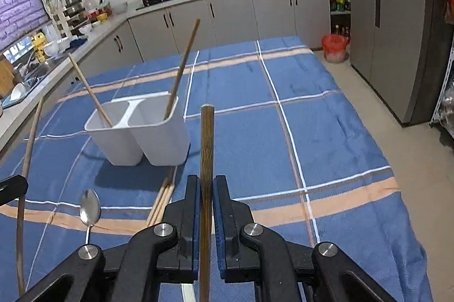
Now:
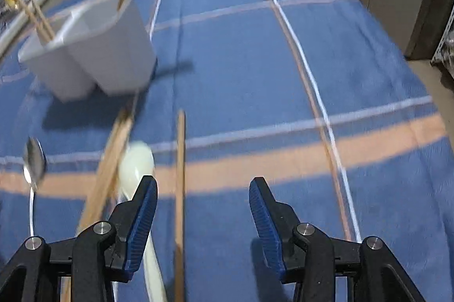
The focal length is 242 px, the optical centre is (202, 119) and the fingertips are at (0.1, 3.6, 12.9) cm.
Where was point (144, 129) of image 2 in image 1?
[181, 191]
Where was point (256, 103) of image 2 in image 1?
[259, 177]
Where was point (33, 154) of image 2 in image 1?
[90, 203]
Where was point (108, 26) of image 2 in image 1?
[164, 122]
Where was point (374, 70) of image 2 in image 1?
[345, 151]
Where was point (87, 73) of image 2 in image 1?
[139, 148]
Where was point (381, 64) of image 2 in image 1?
[351, 145]
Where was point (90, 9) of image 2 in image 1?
[143, 101]
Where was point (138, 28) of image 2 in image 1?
[180, 122]
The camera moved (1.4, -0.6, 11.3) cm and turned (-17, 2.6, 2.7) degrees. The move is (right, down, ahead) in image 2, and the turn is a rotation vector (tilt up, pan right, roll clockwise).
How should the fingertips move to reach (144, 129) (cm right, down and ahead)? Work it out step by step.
Match in image 1: (181, 191)
Lens distortion: small
Corrected for the turn = (181, 191) rotated by (17, -2.6, -2.7) degrees = (173, 118)
Parallax in x = 173 - 144 = 29 px
Pixels from centre = 173 - 202 = -29 px
Depth = (focal length * move right - pixels from centre * move ahead) / parallax = (242 * 1.4 - (-29) * 11.3) / 29 = (338.8 - (-327.7)) / 29 = 666.5 / 29 = 23.0 cm
Right of the camera ≈ -5.7 cm
Down from the camera ≈ 1.0 cm
Offset = (right, down, depth) - fingertips = (-5.7, 1.0, 23.0) - (0.1, 3.6, 12.9) = (-5.8, -2.6, 10.1) cm
Between the fingers? no
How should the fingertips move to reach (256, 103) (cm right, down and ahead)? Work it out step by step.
Match in image 1: (259, 177)
Lens distortion: too large to triangulate
Depth by eye ≈ 21.5 cm
Right of the camera = (x - centre x) * depth / focal length = (256 - 202) * 21.5 / 242 = 4.8 cm
Down from the camera = (y - centre y) * depth / focal length = (103 - 119) * 21.5 / 242 = -1.4 cm
Offset = (right, down, depth) - fingertips = (4.8, -1.4, 21.5) - (0.1, 3.6, 12.9) = (4.7, -5.0, 8.6) cm
Between the fingers? no
